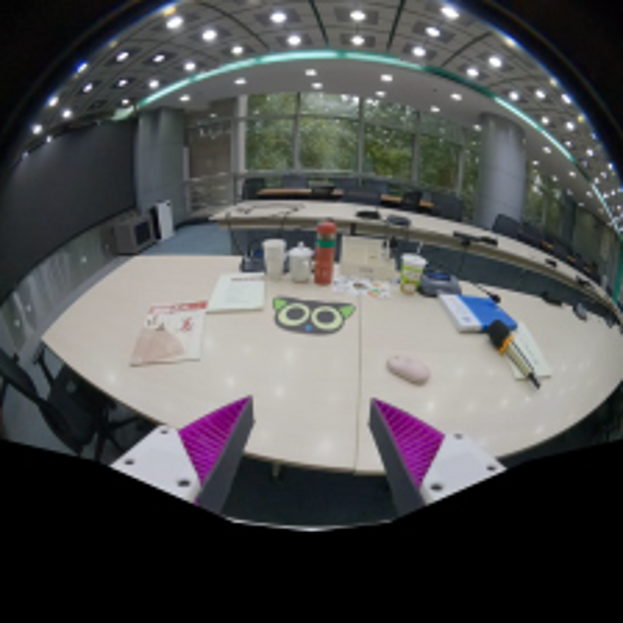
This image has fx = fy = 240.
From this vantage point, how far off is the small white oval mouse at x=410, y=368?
Depth: 50.6 centimetres.

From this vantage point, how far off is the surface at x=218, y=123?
Depth: 389.6 centimetres.

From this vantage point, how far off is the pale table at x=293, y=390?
Depth: 48.3 centimetres.

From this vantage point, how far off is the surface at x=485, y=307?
Depth: 73.9 centimetres.

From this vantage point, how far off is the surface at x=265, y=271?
Depth: 93.5 centimetres.

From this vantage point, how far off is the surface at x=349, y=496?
Depth: 85.5 centimetres.

